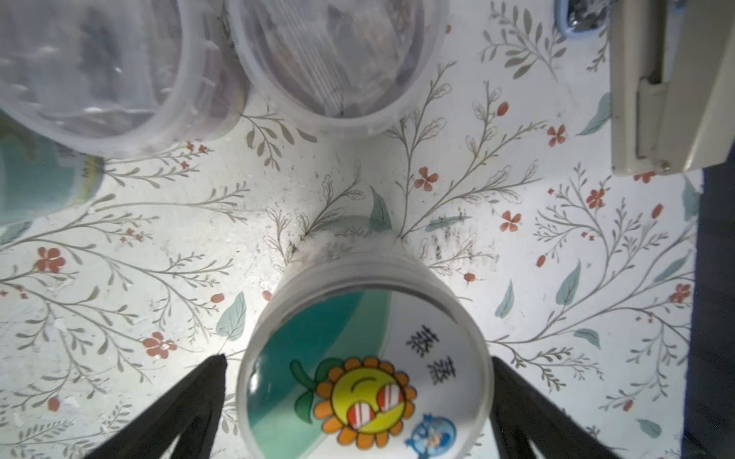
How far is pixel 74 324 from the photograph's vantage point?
0.520 ft

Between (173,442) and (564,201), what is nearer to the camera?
(173,442)

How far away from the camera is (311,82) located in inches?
3.38

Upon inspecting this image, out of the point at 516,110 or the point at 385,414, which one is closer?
the point at 385,414

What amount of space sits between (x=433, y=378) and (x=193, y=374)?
0.246ft

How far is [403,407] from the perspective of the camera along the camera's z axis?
0.080 metres

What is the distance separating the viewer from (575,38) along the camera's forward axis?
14.6 cm

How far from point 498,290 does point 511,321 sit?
0.084 feet

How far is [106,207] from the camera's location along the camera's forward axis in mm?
147

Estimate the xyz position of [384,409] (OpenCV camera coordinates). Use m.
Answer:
(0.008, 0.053, 0.079)

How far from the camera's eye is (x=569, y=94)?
0.155 metres

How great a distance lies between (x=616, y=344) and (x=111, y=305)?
13.91 inches

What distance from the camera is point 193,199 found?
15.0 cm

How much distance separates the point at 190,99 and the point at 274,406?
9.3 cm

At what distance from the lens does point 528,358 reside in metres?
0.192

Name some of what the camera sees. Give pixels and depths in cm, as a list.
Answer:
- sunflower lid (366, 381): 7.7 cm

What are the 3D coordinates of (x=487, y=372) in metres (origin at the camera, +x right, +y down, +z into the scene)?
(0.041, 0.043, 0.081)

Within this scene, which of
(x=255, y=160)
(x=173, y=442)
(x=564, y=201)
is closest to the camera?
(x=173, y=442)
